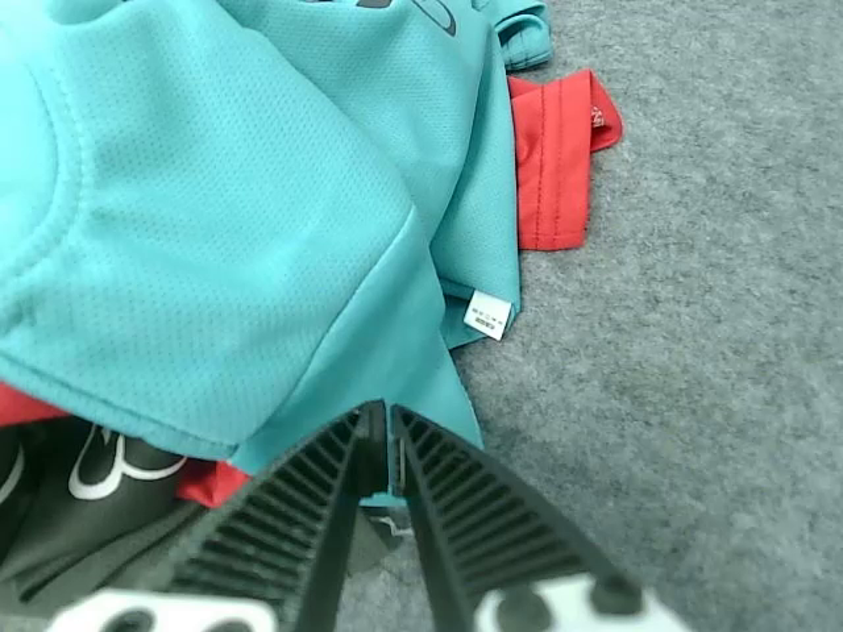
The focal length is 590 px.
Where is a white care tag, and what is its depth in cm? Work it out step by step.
Position in the image: (488, 315)
Opposite edges: (468, 308), (505, 322)
Size in pixels = sqrt((505 - 468)^2 + (322 - 308)^2) = 40 px
Actual size: about 1.3 cm
Depth = focal length * actual size / size in pixels = 590 * 1.3 / 40 = 19.2 cm
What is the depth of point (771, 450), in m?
0.195
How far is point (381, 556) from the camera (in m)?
0.166
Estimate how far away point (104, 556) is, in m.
0.151
